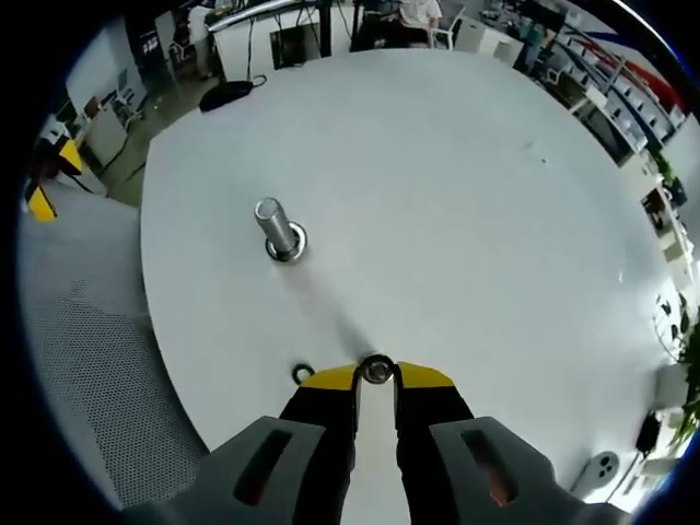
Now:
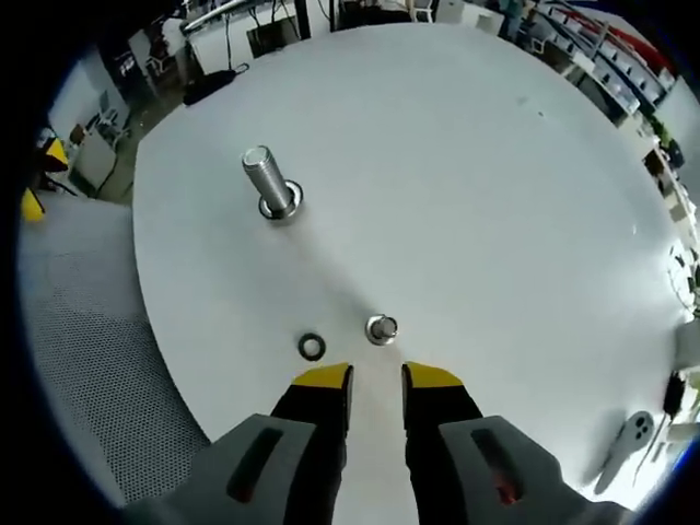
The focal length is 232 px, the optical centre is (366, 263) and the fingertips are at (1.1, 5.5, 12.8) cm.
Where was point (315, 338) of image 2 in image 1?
[307, 369]
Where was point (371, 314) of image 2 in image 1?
[361, 351]
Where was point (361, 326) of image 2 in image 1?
[351, 361]
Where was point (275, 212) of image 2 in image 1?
[280, 253]
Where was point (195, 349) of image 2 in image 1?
[197, 363]
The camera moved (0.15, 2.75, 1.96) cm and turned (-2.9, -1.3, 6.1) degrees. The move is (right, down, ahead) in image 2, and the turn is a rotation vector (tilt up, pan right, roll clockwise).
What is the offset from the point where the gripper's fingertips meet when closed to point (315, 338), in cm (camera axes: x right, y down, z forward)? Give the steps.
Match in image 1: (307, 369)
Lens distortion: too large to triangulate
Depth by eye ≈ 14.7 cm
Right of the camera ≈ -3.4 cm
Down from the camera ≈ 5.1 cm
Offset = (right, down, depth) − fingertips = (-3.4, 5.1, 14.7) − (1.1, 5.5, 12.8) = (-4.5, -0.4, 1.9) cm
Would closing now pinch that exact spot? no
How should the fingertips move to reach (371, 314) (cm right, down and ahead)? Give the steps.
Match in image 1: (361, 351)
Lens distortion: too large to triangulate
Depth by eye ≈ 15.3 cm
Right of the camera = (x − centre x) × depth ÷ focal length = (371 − 366) × 15.3 ÷ 232 = 0.3 cm
Down from the camera = (y − centre y) × depth ÷ focal length = (314 − 263) × 15.3 ÷ 232 = 3.4 cm
Offset = (right, down, depth) − fingertips = (0.3, 3.4, 15.3) − (1.1, 5.5, 12.8) = (-0.8, -2.1, 2.5) cm
Would closing now pinch that exact spot? no
